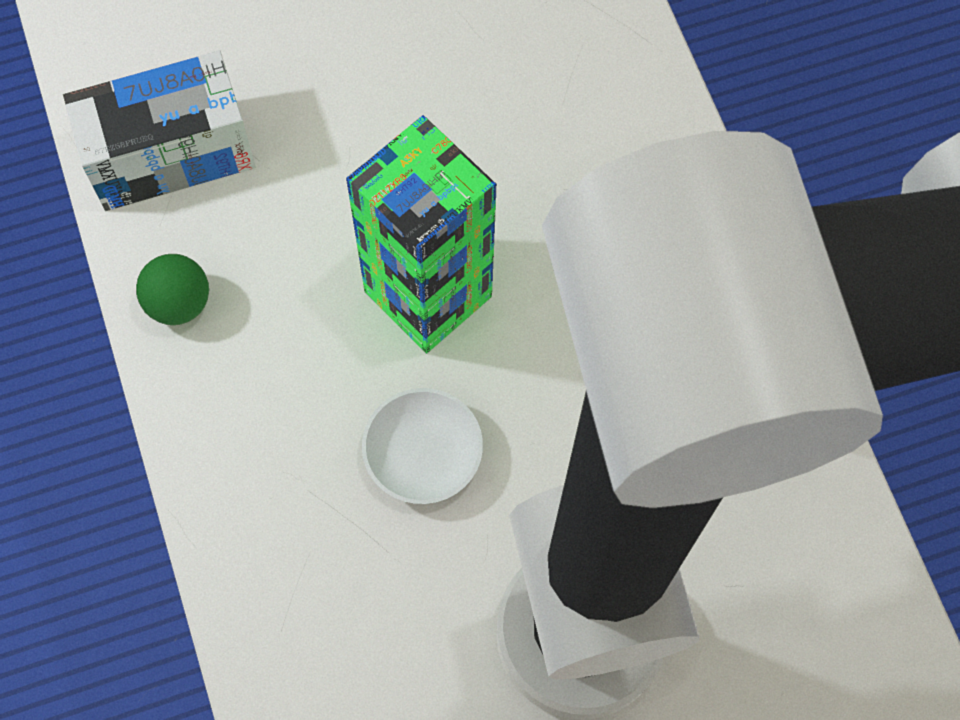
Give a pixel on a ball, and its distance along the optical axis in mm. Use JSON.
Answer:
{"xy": [172, 289], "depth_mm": 1115}

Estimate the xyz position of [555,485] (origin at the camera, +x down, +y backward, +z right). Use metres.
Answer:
(0.095, -1.119, 0.057)

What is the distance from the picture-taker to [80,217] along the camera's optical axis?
1.194 metres

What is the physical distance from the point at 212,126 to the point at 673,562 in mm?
583

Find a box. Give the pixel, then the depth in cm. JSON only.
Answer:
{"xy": [159, 130], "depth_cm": 113.3}

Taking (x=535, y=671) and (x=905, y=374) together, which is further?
(x=535, y=671)

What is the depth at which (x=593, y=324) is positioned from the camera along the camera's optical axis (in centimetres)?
49.1

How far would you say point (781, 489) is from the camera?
3.671 ft

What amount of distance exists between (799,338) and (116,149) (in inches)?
30.56

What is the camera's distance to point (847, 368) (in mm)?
472

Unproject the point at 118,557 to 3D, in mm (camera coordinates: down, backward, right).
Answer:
(233, -1745, -426)

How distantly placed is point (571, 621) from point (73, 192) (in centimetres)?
59.3

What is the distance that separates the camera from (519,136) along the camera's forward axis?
1.223 metres

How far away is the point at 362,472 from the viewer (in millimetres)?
1121

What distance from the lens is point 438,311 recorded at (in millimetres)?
1098

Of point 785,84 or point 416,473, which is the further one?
point 785,84

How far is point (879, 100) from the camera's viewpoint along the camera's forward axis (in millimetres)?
1971

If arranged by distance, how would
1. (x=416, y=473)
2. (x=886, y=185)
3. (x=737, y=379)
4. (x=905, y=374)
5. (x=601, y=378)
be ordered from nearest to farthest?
1. (x=737, y=379)
2. (x=601, y=378)
3. (x=905, y=374)
4. (x=416, y=473)
5. (x=886, y=185)

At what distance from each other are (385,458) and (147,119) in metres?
0.318
